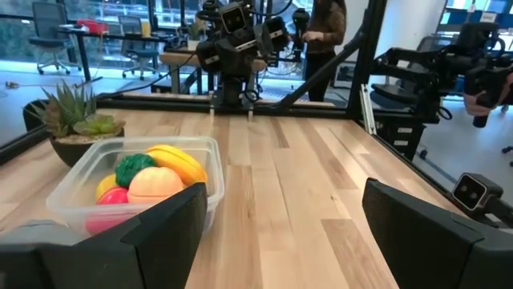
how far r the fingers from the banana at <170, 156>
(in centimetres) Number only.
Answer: 25.7
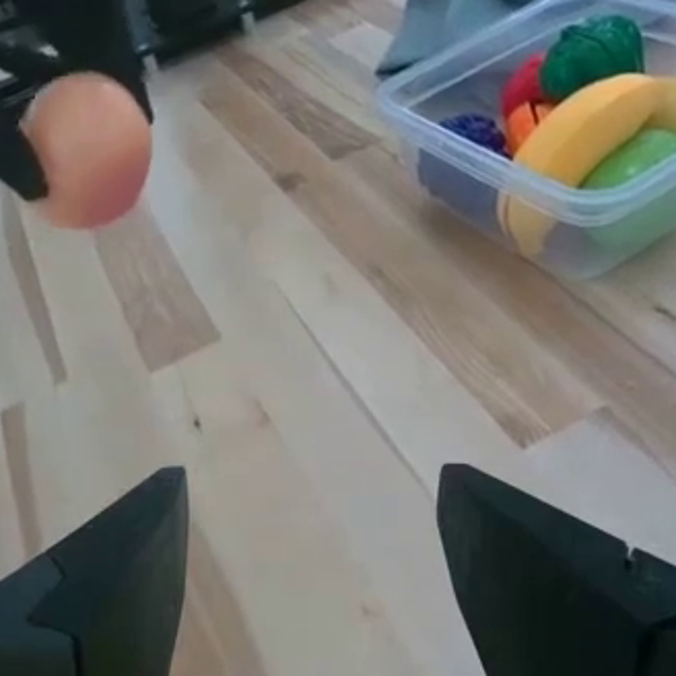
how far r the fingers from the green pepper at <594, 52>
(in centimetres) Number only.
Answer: 33.3
